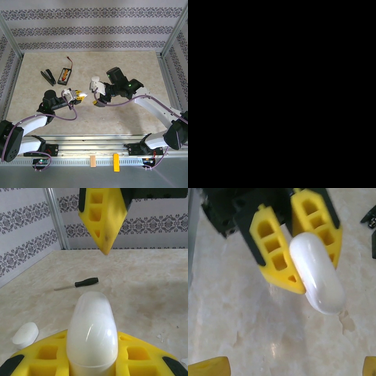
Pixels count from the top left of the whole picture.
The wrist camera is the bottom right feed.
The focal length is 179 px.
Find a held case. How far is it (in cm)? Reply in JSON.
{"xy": [318, 278], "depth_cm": 11.2}
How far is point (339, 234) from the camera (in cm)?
12.8
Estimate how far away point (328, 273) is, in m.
0.113
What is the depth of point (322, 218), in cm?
12.6
